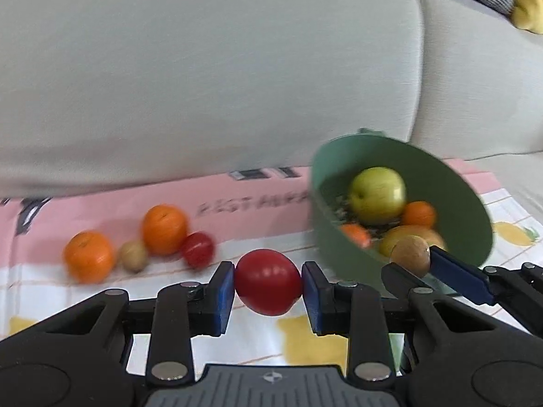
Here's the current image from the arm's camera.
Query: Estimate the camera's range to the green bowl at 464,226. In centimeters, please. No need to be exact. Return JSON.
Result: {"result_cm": 33}
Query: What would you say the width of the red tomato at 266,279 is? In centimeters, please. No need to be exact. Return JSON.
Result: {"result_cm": 3}
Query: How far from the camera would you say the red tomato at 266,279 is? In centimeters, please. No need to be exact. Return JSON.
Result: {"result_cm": 14}
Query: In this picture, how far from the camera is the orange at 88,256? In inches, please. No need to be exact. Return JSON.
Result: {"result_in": 10}
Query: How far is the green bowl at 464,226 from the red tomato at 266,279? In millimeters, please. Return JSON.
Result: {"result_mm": 283}
